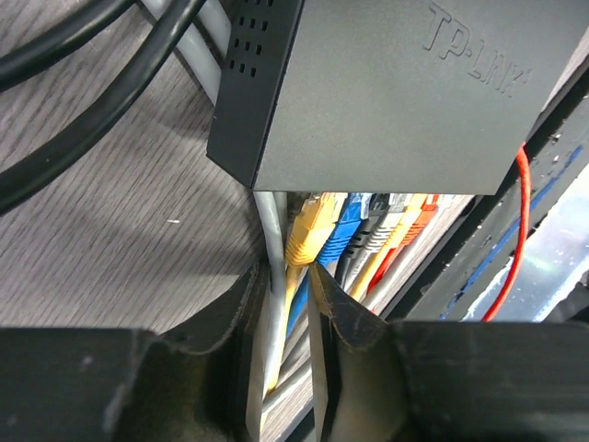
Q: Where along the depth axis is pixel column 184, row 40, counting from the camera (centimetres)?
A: Approx. 8.8 centimetres.
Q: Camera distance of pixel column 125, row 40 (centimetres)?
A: Approx. 8.5 centimetres.
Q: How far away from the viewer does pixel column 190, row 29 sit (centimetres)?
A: Approx. 8.7 centimetres.
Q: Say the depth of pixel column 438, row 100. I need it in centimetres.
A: Approx. 11.8 centimetres.
